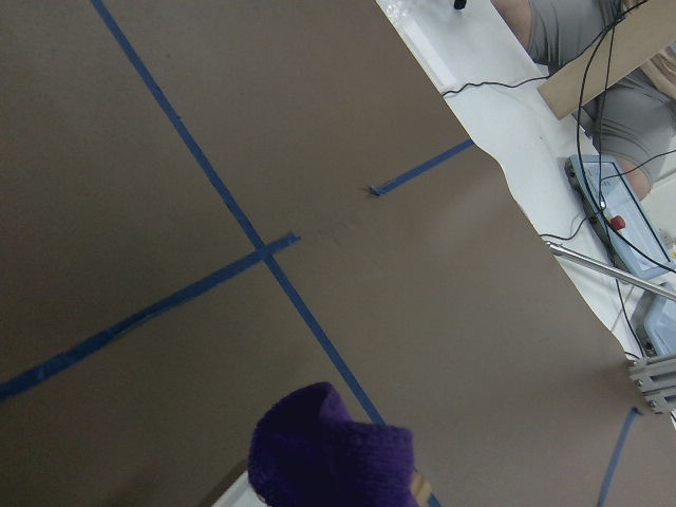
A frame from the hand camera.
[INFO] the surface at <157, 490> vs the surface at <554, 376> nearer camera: the surface at <157, 490>
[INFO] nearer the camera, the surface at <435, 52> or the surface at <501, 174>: the surface at <501, 174>
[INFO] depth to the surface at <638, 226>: 1.081 metres
